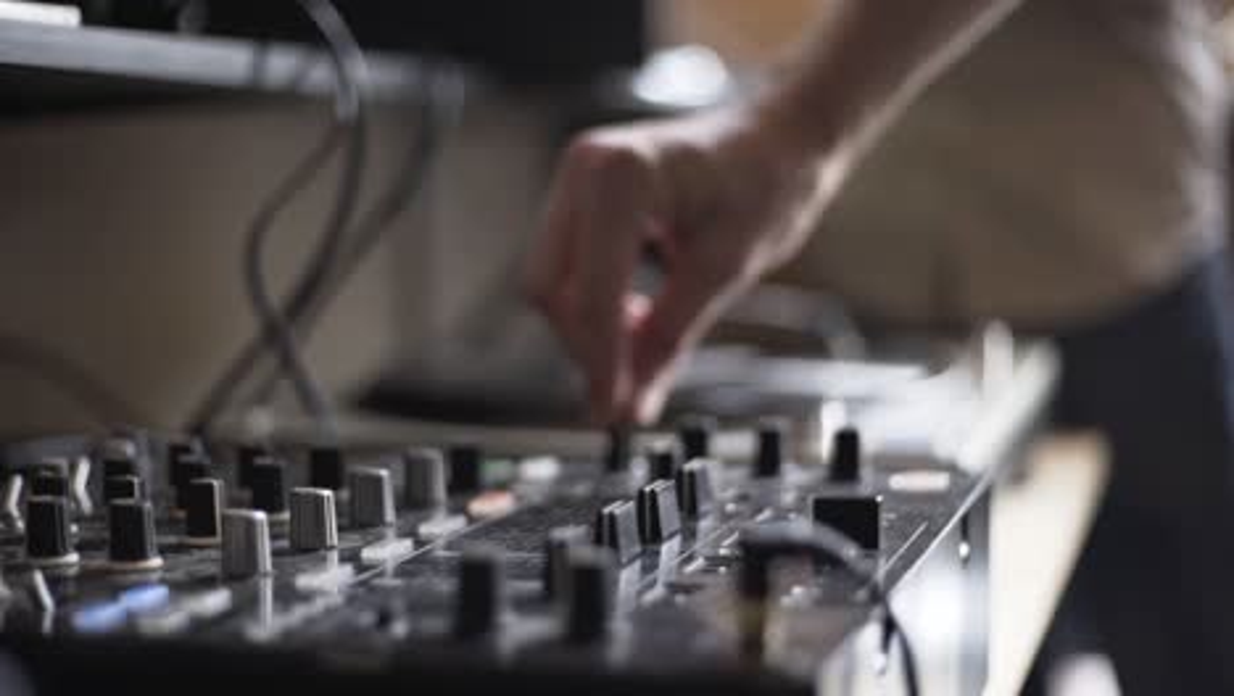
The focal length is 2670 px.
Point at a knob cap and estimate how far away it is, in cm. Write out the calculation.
Location: (589, 594)
Edges: (586, 641), (594, 547)
Apparent span = √((594 − 586)² + (641 − 547)²) = 94 px
Actual span ≈ 1.8 cm
Depth = focal length × actual span / apparent span = 2670 × 1.8 / 94 = 51.1 cm
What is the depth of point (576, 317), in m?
0.752
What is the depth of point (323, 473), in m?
0.646
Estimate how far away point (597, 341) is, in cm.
75.1
